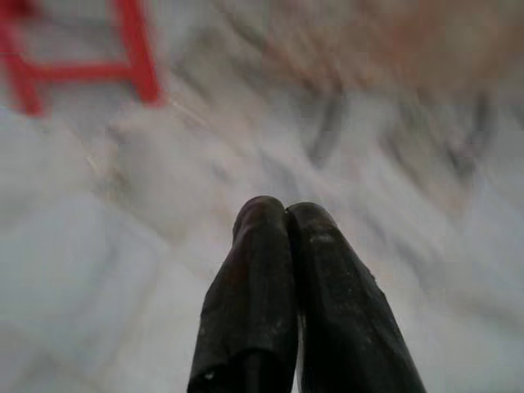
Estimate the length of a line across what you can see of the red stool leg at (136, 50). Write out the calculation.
Real size: about 4.9 cm
Opposite edges: (127, 52), (149, 48)
Size in the image = sqrt((149 - 127)^2 + (52 - 48)^2) = 22 px
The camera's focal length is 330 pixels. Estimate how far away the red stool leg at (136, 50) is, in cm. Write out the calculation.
Depth = focal length * real size / size in the image = 330 * 4.9 / 22 = 73.5 cm
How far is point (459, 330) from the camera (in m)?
0.799
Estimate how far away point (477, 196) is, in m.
0.945
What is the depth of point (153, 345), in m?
0.632
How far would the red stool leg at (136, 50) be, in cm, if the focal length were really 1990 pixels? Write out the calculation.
Depth = focal length * real size / size in the image = 1990 * 4.9 / 22 = 443.2 cm
